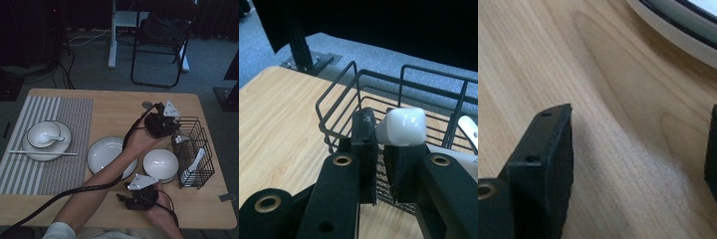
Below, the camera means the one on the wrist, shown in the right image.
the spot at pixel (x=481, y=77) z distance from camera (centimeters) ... 13.0
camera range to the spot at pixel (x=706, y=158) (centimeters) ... 10.8
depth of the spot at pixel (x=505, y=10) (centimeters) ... 14.8
